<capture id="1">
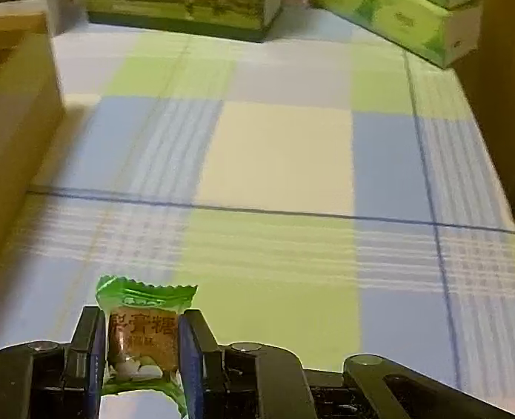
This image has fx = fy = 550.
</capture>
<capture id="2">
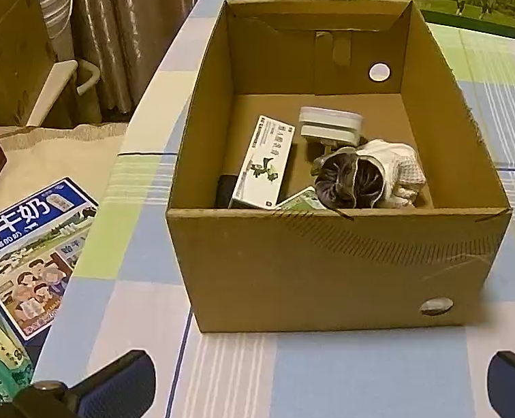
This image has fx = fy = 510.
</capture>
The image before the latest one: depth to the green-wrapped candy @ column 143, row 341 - 129 mm
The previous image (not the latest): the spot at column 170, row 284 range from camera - 433 mm
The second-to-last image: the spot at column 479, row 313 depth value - 418 mm
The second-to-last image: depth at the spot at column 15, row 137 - 459 mm
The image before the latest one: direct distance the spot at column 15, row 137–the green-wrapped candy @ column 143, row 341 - 392 mm
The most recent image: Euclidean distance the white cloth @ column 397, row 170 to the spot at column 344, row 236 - 158 mm
